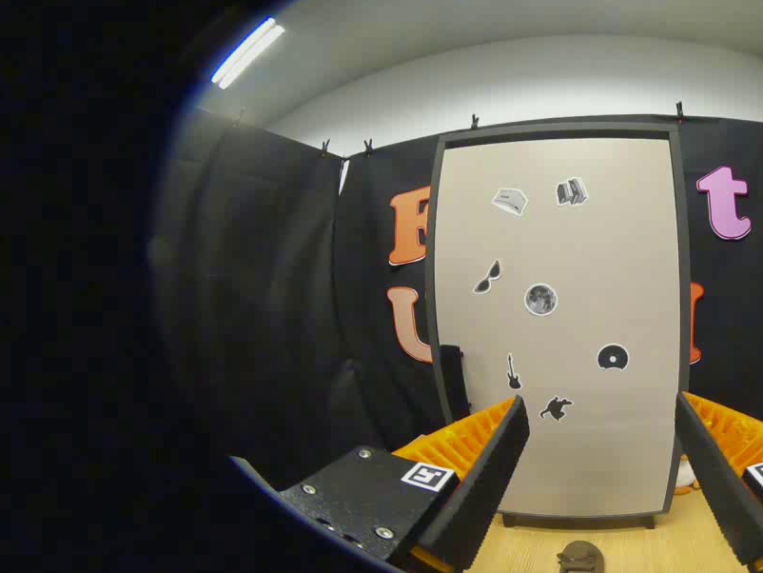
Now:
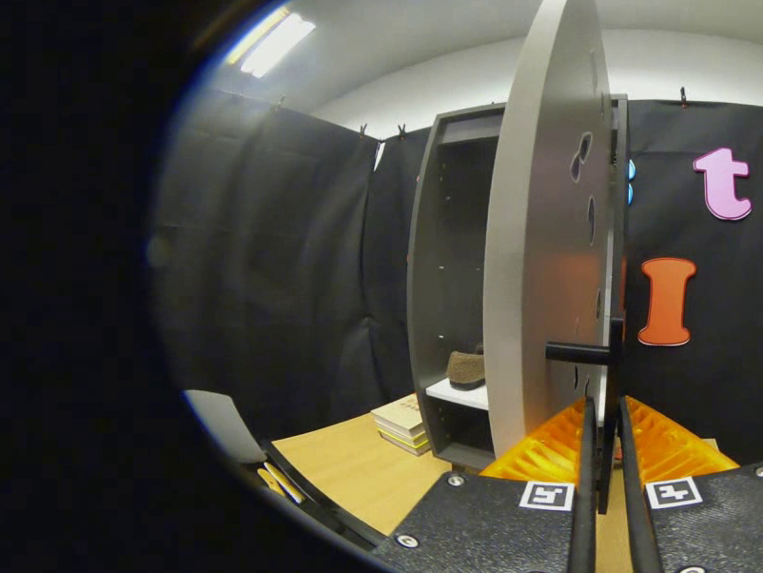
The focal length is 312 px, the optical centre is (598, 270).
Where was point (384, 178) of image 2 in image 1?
[351, 201]
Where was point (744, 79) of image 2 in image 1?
[724, 89]
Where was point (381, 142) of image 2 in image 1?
[344, 160]
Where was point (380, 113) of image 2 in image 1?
[340, 128]
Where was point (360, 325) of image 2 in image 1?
[351, 367]
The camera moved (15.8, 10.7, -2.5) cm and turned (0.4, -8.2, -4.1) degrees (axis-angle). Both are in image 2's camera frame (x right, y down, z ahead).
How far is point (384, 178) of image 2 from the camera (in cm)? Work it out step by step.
In image 1: (351, 201)
Lens distortion: too large to triangulate
Estimated depth ≈ 110.6 cm
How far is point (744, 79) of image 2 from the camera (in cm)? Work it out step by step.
In image 1: (724, 89)
Lens distortion: too large to triangulate
Estimated depth ≈ 99.1 cm
